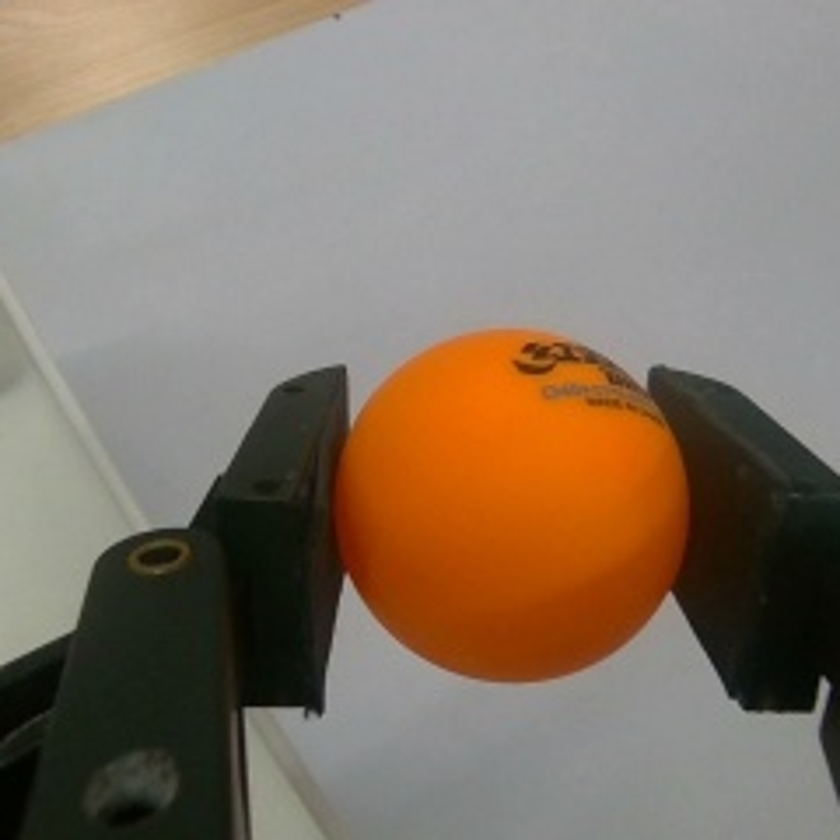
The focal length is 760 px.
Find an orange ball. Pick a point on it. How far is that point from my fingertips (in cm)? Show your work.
Where the fingertips would meet: pixel (488, 433), depth ≈ 11.2 cm
Orange ball: pixel (509, 498), depth ≈ 8.0 cm
Ahead = object depth − fingertip depth = 8.0 − 11.2 = -3.2 cm
Right of the fingertips ≈ -0.1 cm
Down from the fingertips ≈ 0.6 cm
Distance = √(ahead² + right² + down²) = √((-3.2)² + (-0.1)² + 0.6²) = 3.3 cm
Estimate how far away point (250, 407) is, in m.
0.259
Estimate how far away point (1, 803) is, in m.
0.063
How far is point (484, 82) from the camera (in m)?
0.338
